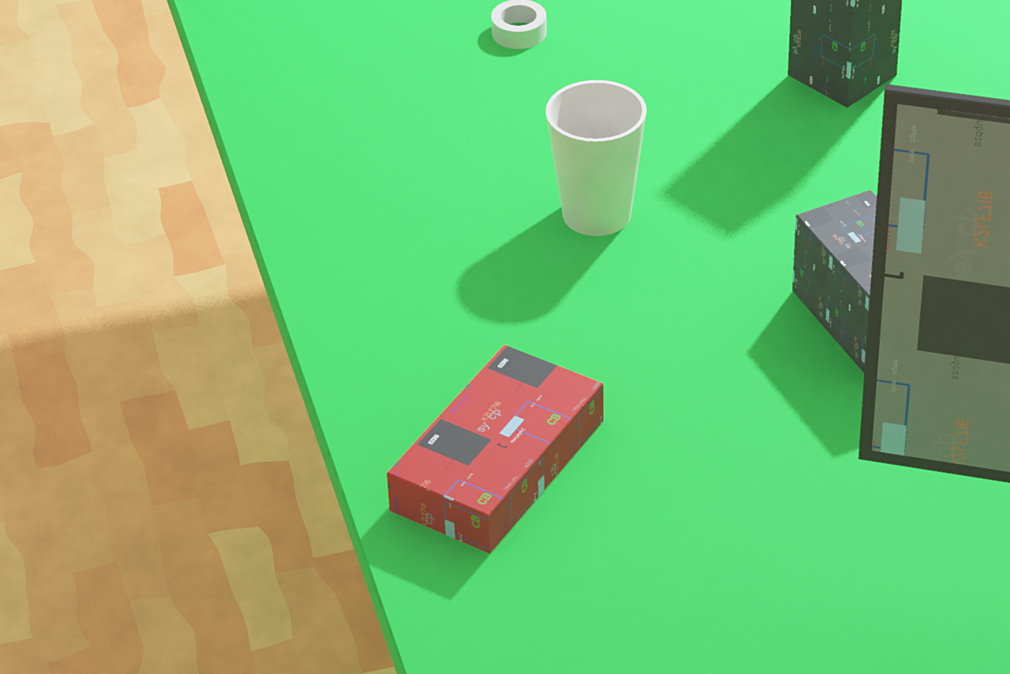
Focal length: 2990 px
Tell me the distance from the viewpoint to the box at 495,448. Measure in m. 2.19 m.
In this photo, does pixel 533,424 lie less than 0.99 m from the point the shot was taken from? Reply YES or NO. NO.
Can you tell how far pixel 887,668 is from the camera (m)? 2.07 m.
